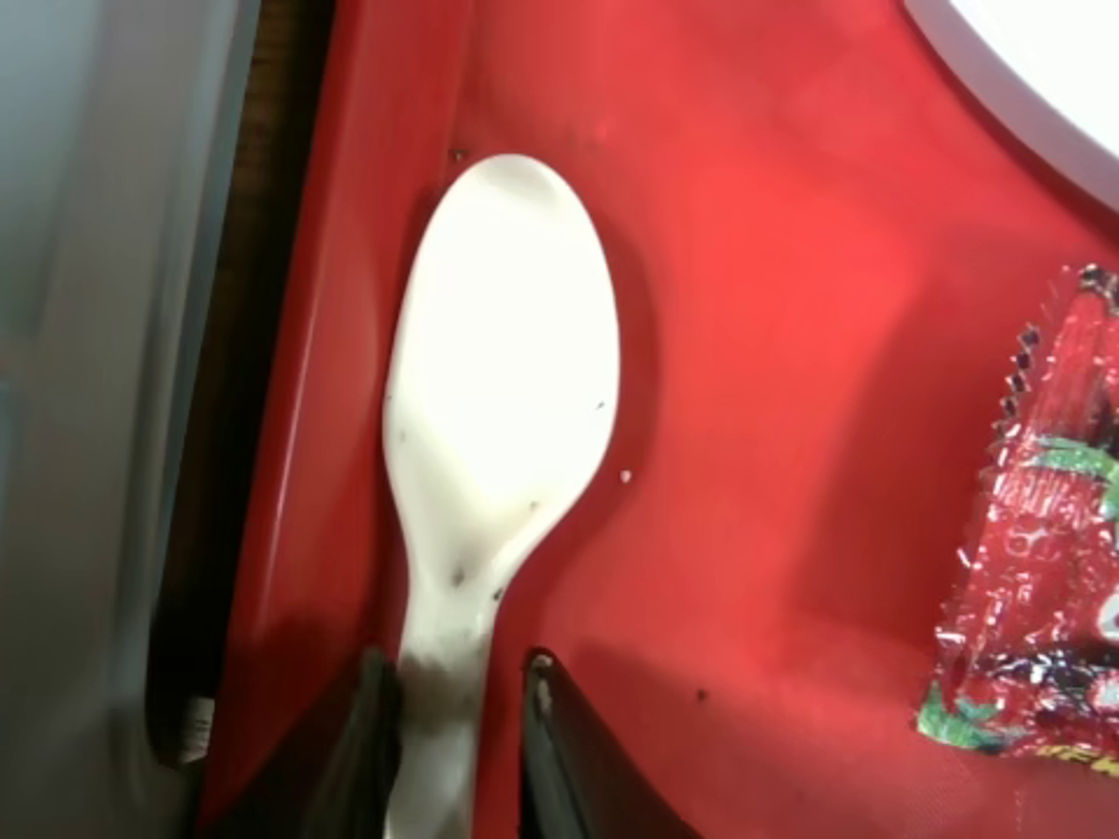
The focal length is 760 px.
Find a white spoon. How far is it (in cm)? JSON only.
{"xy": [500, 399], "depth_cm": 10.0}
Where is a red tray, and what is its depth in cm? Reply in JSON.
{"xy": [763, 350], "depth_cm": 10.2}
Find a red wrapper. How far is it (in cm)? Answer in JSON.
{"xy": [1078, 548], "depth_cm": 8.1}
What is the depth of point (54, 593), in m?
0.076
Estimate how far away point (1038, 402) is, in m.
0.085
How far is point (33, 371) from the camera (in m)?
0.071
